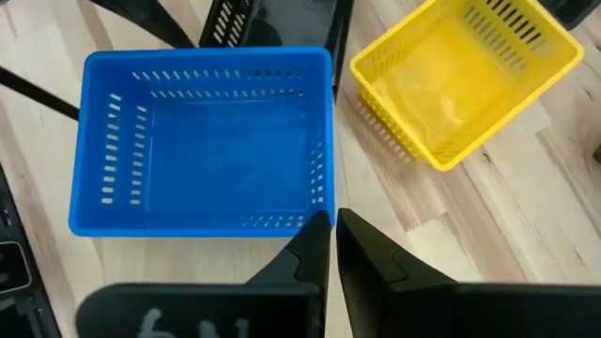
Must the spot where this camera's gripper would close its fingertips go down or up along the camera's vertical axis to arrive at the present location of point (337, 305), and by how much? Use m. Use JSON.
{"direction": "down", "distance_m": 0.086}

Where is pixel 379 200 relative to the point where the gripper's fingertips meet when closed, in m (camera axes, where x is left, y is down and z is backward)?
(-0.061, 0.009, -0.171)

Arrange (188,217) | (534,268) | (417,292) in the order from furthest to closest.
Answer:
(534,268), (188,217), (417,292)

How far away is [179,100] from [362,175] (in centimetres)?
17.0

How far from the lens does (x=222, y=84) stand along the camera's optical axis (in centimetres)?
21.7

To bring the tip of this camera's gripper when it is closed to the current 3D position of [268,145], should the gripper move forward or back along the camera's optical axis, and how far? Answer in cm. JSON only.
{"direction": "forward", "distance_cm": 13.1}

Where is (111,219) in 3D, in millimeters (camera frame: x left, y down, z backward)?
(126, 32, -199)

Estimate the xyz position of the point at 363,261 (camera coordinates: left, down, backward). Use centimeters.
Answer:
(-1.4, 2.1, -7.1)

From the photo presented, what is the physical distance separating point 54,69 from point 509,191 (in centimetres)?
45.8

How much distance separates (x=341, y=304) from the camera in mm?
236

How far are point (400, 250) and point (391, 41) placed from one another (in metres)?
0.222

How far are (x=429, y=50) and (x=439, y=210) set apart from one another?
15.7 centimetres

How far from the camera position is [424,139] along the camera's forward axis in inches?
11.30

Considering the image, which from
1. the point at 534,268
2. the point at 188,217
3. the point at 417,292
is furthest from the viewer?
the point at 534,268

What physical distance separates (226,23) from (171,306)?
0.285 meters

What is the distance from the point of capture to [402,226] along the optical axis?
0.277 metres

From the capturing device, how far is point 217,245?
0.238m

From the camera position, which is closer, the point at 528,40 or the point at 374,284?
the point at 374,284

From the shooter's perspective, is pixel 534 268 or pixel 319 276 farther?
pixel 534 268

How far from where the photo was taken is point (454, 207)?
278 millimetres

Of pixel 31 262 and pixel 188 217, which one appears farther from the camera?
pixel 31 262

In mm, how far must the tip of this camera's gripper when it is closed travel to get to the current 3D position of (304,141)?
138

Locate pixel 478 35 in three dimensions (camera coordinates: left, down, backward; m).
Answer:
(-0.171, -0.131, -0.292)

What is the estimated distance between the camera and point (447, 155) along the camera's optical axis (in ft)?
0.814

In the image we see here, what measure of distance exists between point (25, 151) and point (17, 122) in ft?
0.103

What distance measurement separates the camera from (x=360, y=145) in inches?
11.33

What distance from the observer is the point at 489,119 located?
254mm
